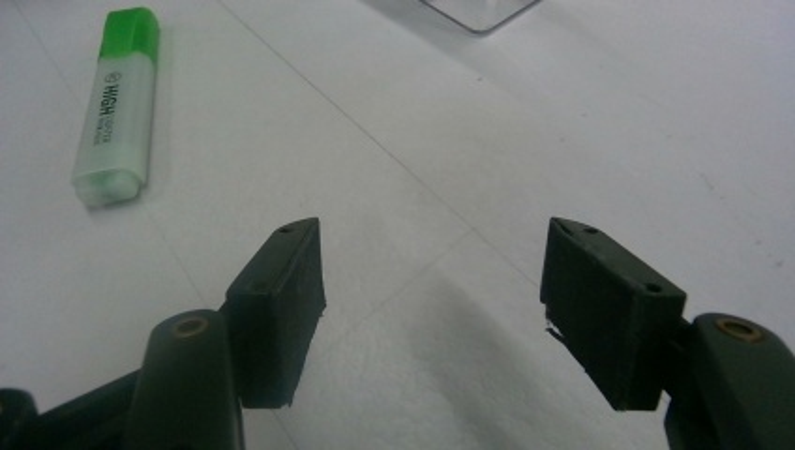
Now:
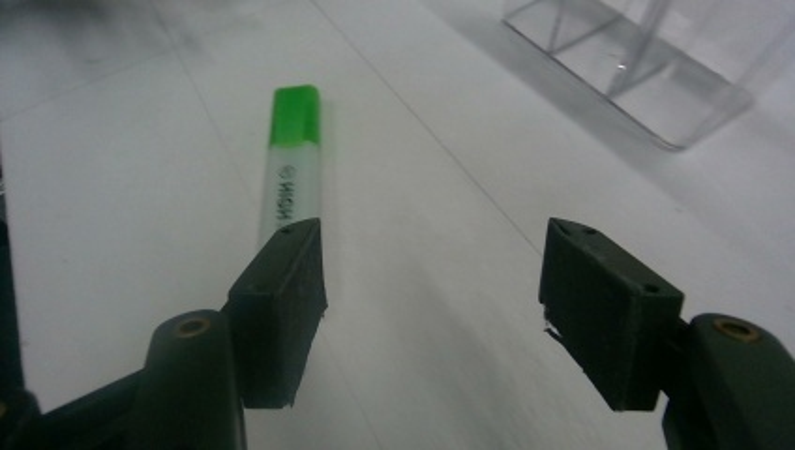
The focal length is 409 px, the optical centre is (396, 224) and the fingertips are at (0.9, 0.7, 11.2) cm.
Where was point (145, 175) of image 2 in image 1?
out of view
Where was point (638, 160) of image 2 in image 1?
[448, 46]
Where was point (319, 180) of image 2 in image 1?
[153, 96]
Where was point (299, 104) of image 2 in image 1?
[130, 22]
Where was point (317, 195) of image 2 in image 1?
[149, 107]
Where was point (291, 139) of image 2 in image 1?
[119, 50]
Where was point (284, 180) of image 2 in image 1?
[109, 84]
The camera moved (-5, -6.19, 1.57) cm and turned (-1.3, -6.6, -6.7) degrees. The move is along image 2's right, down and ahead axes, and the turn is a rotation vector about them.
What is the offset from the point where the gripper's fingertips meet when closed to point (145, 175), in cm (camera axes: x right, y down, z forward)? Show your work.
In image 1: out of view, so can't triangulate
Depth ~ 20.5 cm
Right of the camera = (x - centre x) * depth / focal length = (145 - 396) * 20.5 / 409 = -12.6 cm
Down from the camera = (y - centre y) * depth / focal length = (175 - 224) * 20.5 / 409 = -2.5 cm
Offset = (right, down, depth) - fingertips = (-12.6, -2.5, 20.5) - (0.9, 0.7, 11.2) = (-13.5, -3.2, 9.3) cm
If I closed now, would that point be between the fingertips? no
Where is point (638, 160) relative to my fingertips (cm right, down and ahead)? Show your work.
In image 1: (448, 46)
Lens distortion: small
Corrected for the turn = (448, 46) rotated by (1.3, 6.6, 6.7) degrees = (519, 41)
Disparity in x = 519 - 638 = -119 px
Pixels from centre = 519 - 396 = 123 px
Depth = (focal length * move right - pixels from centre * move ahead) / disparity = (409 * (-5) - 123 * 1.57) / (-119) = (-2045 - 193.11) / (-119) = -2238.11 / (-119) = 18.8 cm
Right of the camera = (x - centre x) * depth / focal length = (638 - 396) * 18.8 / 409 = 11.1 cm
Down from the camera = (y - centre y) * depth / focal length = (160 - 224) * 18.8 / 409 = -2.9 cm
Offset = (right, down, depth) - fingertips = (11.1, -2.9, 18.8) - (0.9, 0.7, 11.2) = (10.2, -3.6, 7.6) cm
If I closed now, would that point be between the fingertips? no
